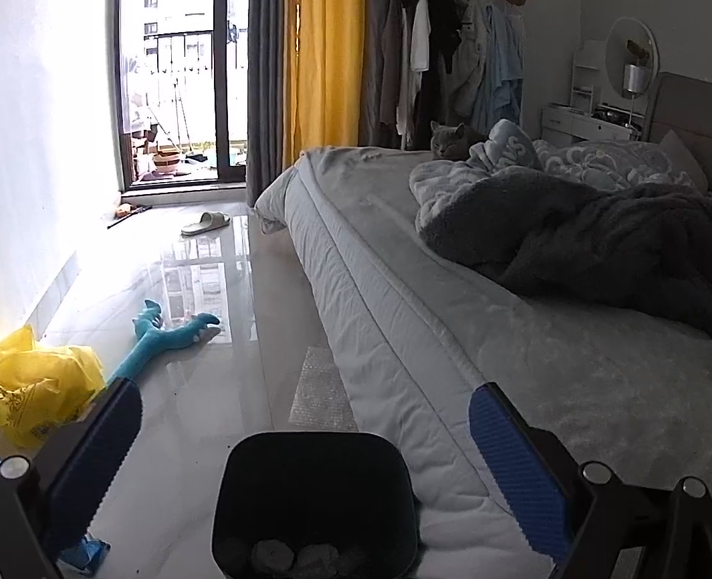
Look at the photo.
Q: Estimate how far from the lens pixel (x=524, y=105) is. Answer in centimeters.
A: 236.3 centimeters
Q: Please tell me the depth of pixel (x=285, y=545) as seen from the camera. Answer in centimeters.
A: 57.1 centimeters
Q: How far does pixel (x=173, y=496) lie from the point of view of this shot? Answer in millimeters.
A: 663 millimeters
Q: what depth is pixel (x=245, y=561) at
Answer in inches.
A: 19.6 inches
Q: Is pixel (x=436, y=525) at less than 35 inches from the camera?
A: Yes
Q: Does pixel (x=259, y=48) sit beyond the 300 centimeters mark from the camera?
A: No
